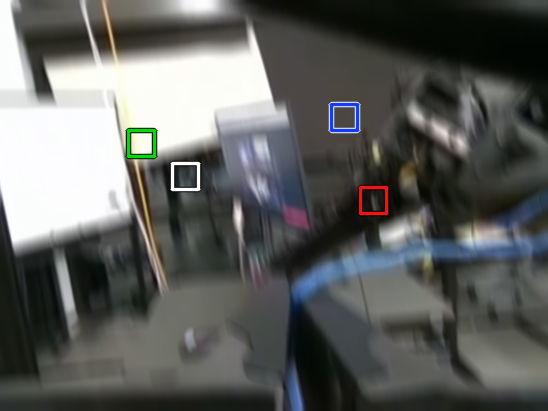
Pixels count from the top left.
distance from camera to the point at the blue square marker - 11.2 feet
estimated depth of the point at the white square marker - 12.1 feet
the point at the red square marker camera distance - 1.4 feet
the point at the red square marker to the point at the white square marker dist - 11.1 feet
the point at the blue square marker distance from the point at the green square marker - 5.3 feet
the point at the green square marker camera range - 11.0 feet
